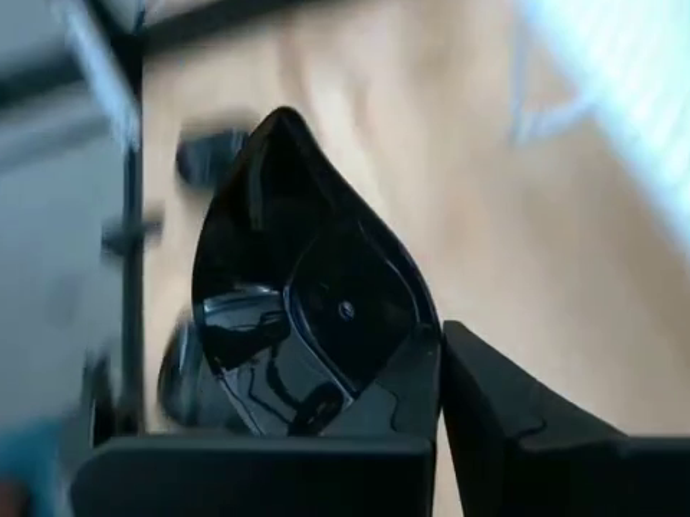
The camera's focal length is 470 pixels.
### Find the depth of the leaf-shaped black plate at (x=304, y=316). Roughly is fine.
136 millimeters.

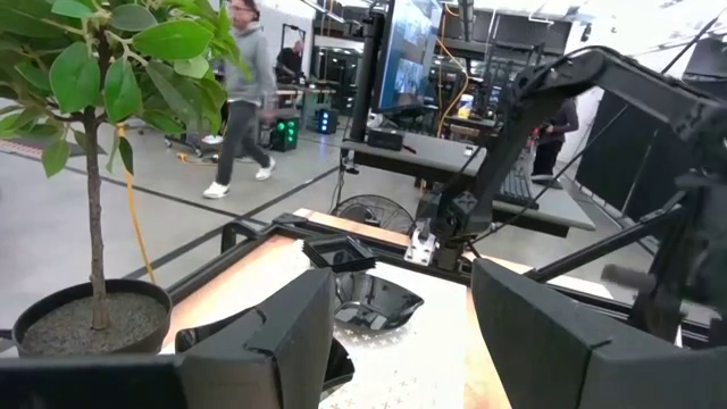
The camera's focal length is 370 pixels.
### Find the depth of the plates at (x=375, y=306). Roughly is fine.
389 millimeters.

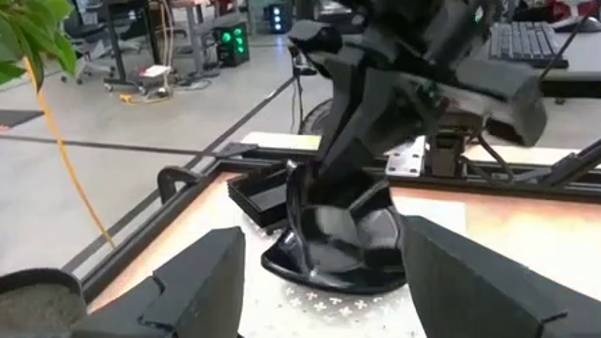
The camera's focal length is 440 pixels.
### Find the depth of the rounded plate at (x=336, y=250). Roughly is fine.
274 millimeters.

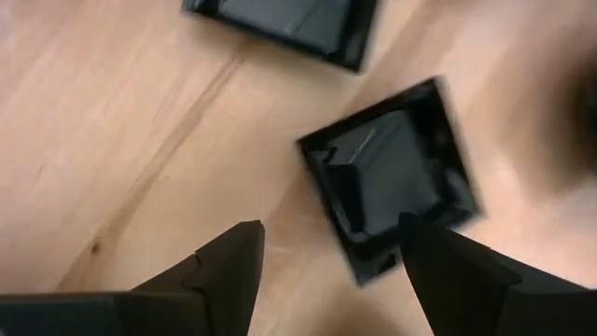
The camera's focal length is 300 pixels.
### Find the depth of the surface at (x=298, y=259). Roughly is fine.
128 millimeters.

